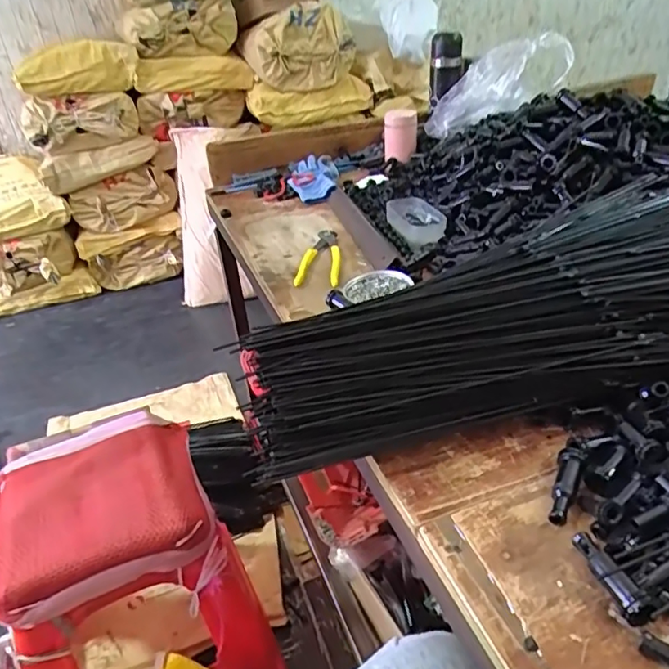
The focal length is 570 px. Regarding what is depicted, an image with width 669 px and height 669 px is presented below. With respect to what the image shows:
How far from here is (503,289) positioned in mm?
530

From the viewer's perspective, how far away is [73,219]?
208.1 centimetres

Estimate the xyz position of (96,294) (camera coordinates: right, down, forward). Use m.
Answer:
(-0.920, -0.154, 2.191)

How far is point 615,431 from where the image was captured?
0.497 meters

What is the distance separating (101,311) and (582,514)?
6.836 ft

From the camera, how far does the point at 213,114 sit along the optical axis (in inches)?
86.09

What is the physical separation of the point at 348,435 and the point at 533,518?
15.9 centimetres

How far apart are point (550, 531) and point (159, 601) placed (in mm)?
988

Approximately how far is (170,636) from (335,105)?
69.68 inches

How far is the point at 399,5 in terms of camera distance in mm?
2088

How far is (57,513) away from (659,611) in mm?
749

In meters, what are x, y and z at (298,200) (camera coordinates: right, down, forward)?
(-0.064, -0.242, 1.023)

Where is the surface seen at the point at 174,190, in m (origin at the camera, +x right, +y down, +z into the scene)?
(-0.608, -0.549, 2.151)

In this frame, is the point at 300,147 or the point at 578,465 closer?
the point at 578,465

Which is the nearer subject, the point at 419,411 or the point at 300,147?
the point at 419,411

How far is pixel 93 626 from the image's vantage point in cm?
110.6

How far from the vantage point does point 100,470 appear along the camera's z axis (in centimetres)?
85.9

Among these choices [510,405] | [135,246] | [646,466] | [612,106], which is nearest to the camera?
[646,466]

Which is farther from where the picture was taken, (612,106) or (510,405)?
(612,106)

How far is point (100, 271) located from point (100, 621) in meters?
1.426

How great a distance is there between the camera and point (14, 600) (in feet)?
2.320

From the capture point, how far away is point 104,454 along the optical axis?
0.881m

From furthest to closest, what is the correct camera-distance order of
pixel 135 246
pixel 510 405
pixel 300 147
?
pixel 135 246 → pixel 300 147 → pixel 510 405
